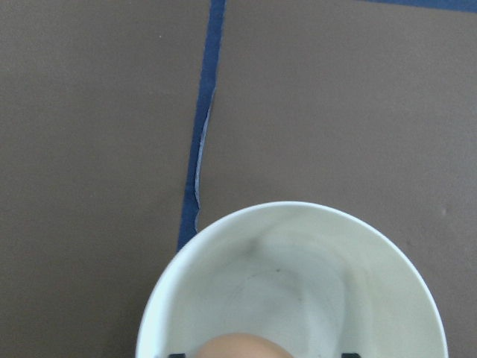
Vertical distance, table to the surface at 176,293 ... 1.6 centimeters
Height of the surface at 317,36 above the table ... 0.0 centimeters
